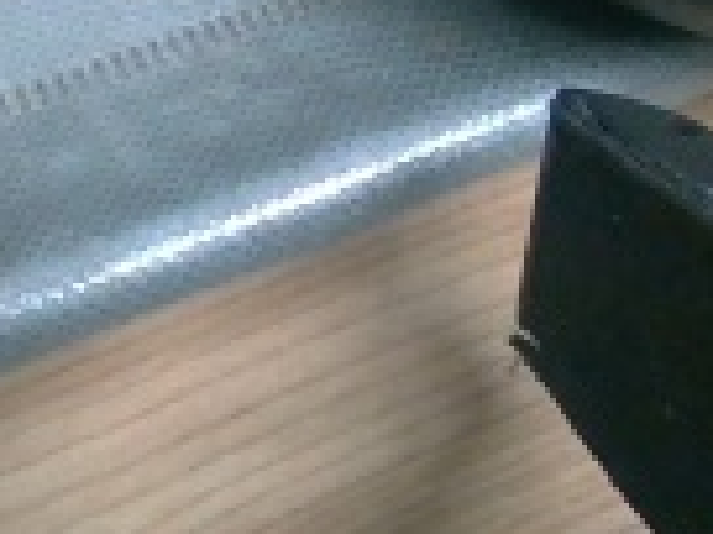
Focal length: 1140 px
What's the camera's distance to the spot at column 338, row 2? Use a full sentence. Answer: The distance between the lens and the spot at column 338, row 2 is 5.1 in.
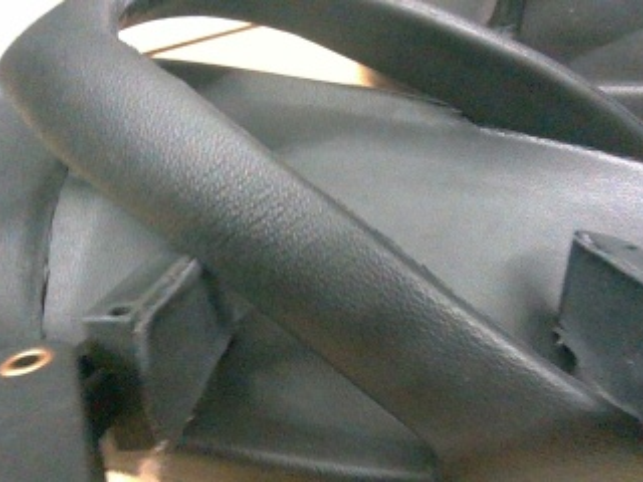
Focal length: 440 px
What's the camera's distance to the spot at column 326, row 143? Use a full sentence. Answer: The distance between the lens and the spot at column 326, row 143 is 5.3 in.
